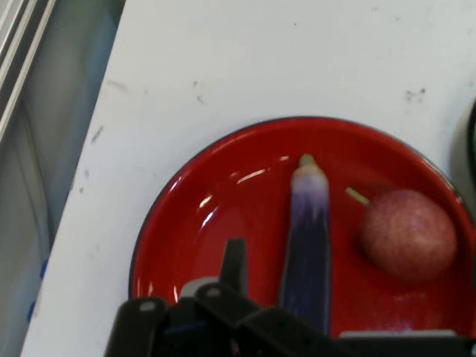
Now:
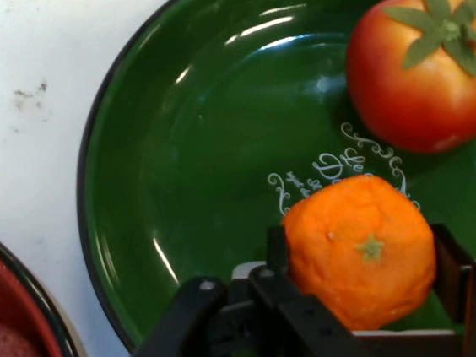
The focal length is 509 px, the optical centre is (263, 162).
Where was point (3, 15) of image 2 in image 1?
[398, 49]
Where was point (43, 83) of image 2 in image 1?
[423, 88]
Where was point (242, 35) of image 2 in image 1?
out of view
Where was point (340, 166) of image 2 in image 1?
out of view
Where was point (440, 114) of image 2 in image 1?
out of view
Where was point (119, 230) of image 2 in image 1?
out of view
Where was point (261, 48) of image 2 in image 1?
out of view
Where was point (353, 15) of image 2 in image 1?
out of view
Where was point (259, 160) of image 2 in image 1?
out of view
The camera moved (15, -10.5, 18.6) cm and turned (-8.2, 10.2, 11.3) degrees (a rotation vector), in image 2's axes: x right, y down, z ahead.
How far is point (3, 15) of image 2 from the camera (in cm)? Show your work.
Match in image 1: (398, 49)
Lens distortion: small
Corrected for the turn = (398, 49) rotated by (8.2, -10.2, -11.3) degrees = (277, -42)
Parallax in x = 277 - 3 = 274 px
Pixels from centre = 277 - 263 = 14 px
Depth = (focal length * move right - pixels from centre * move ahead) / parallax = (509 * 15 - 14 * 18.6) / 274 = (7635 - 260.4) / 274 = 7374.6 / 274 = 26.9 cm
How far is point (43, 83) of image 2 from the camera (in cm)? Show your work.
Match in image 1: (423, 88)
Lens distortion: small
Corrected for the turn = (423, 88) rotated by (8.2, -10.2, -11.3) degrees = (308, -5)
Parallax in x = 308 - 43 = 265 px
Pixels from centre = 308 - 263 = 45 px
Depth = (focal length * move right - pixels from centre * move ahead) / parallax = (509 * 15 - 45 * 18.6) / 265 = (7635 - 837) / 265 = 6798 / 265 = 25.7 cm
